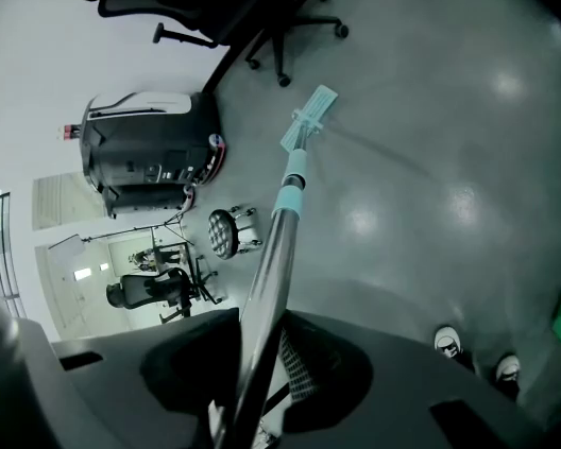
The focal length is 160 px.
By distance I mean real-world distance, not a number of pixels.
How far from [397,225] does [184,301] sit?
1.857 meters

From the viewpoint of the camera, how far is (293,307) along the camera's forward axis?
3.112 ft

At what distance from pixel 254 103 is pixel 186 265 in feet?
7.998

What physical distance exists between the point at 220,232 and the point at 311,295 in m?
0.670

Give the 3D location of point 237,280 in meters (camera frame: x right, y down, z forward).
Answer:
(-0.385, 0.515, 1.372)

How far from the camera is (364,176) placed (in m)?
0.601

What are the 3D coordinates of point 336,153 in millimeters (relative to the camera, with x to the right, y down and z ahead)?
(245, -307, 658)

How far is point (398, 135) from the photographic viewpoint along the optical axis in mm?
487

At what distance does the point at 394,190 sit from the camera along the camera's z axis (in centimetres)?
53.6

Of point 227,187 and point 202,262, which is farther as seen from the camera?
point 202,262

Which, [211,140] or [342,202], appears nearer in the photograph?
[342,202]

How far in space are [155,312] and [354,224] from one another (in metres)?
7.146

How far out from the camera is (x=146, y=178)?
3.325 ft

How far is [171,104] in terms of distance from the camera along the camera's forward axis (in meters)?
0.889

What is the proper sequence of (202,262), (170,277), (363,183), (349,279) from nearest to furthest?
(363,183)
(349,279)
(170,277)
(202,262)

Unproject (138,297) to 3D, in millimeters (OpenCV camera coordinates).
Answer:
(-1315, 692, 1080)

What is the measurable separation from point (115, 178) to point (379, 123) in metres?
1.608

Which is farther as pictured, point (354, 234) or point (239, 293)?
point (239, 293)

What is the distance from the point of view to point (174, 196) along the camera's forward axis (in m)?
1.642

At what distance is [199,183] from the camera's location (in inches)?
53.46

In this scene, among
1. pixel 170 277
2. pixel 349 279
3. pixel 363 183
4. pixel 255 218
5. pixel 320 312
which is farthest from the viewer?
pixel 170 277

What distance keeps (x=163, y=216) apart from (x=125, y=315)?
5915mm

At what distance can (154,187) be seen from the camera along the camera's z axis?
1.450 meters
